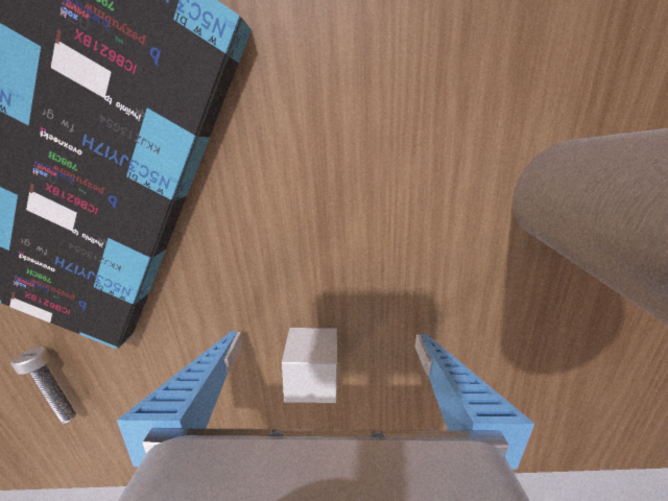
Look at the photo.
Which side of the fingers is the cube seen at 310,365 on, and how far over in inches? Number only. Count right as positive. -0.4
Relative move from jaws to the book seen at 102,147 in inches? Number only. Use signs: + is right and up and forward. [-3.7, 4.1, -0.3]
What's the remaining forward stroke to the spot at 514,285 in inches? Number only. 0.2
